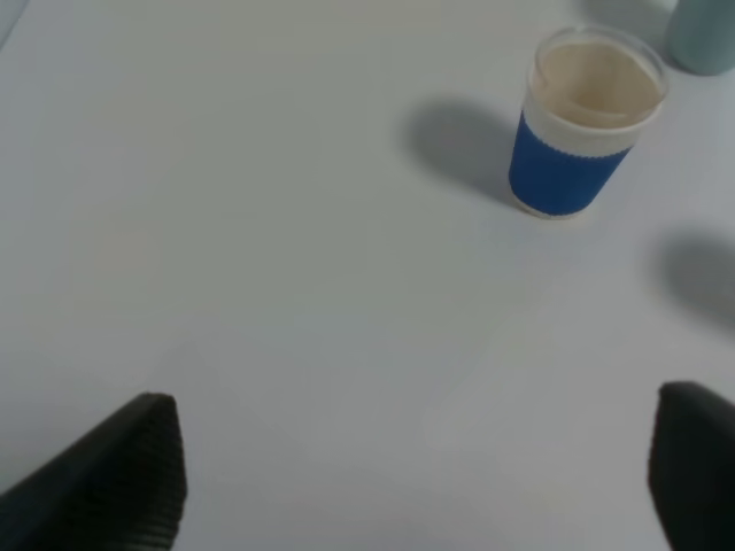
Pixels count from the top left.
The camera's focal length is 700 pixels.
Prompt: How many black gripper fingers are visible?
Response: Two black gripper fingers are visible.

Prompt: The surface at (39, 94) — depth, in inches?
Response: 18.6

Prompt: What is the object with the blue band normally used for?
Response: It is normally used for holding a drink.

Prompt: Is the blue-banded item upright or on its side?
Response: The blue-banded item is upright.

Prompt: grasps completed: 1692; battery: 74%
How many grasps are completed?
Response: 1692 grasps

